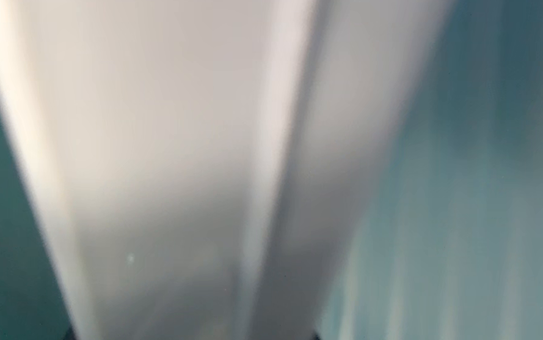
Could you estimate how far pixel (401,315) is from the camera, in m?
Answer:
~0.171 m
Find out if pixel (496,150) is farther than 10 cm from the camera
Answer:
Yes
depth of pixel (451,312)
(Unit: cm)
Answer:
~16.5 cm
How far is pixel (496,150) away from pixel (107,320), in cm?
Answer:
~12.6 cm
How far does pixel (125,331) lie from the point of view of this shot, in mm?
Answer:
~76 mm
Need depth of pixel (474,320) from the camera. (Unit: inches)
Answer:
~6.4 in
